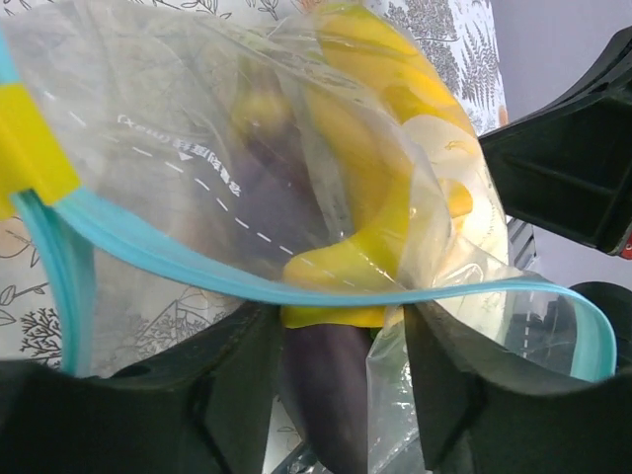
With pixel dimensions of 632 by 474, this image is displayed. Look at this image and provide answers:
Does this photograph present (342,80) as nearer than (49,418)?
No

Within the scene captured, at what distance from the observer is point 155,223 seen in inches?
6.57

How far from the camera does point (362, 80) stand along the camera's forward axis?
0.162m

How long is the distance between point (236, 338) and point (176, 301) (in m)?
0.086

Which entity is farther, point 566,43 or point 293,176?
point 566,43

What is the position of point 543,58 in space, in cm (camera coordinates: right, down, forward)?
(29.1, -22.9, 52.2)

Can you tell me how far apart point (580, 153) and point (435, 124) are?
0.241 feet

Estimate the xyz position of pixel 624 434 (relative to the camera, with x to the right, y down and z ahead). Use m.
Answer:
(0.026, 0.017, 0.033)

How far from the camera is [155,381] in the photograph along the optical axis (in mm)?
67

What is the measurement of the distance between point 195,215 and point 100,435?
0.134 meters

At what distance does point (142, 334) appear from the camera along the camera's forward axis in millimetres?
162

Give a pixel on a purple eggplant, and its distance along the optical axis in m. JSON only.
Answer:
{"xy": [328, 396], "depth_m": 0.159}

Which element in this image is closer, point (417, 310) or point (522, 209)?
point (417, 310)

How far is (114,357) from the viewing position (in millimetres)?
154

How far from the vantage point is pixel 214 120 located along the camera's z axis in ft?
0.597

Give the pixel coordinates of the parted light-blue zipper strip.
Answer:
[224,281]

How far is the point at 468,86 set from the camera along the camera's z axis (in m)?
0.438

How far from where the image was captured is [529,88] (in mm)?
540

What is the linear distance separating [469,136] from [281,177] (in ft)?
0.251
